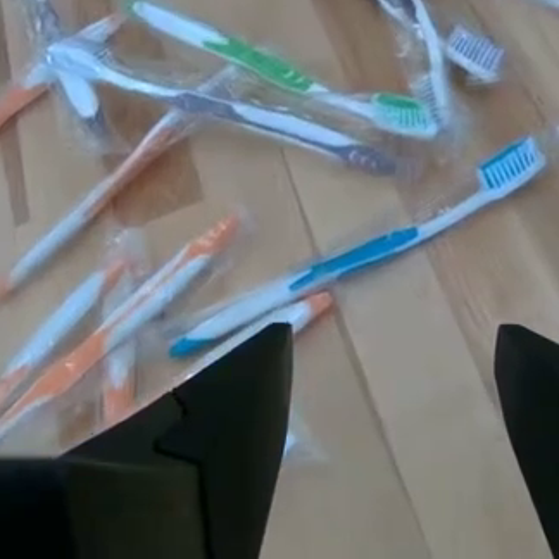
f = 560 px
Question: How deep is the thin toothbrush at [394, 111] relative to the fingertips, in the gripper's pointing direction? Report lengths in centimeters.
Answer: 16.1 cm more.

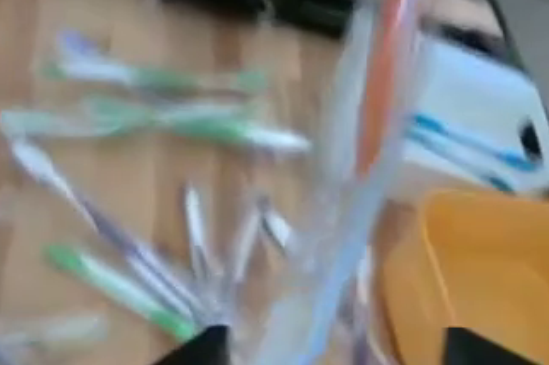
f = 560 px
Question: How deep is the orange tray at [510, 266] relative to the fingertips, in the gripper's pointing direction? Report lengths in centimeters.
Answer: 36.5 cm more.

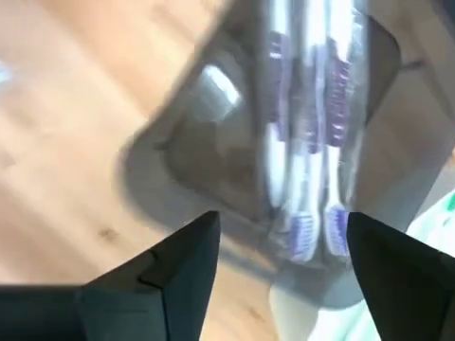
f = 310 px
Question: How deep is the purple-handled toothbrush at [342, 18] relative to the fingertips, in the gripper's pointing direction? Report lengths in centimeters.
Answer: 9.2 cm more.

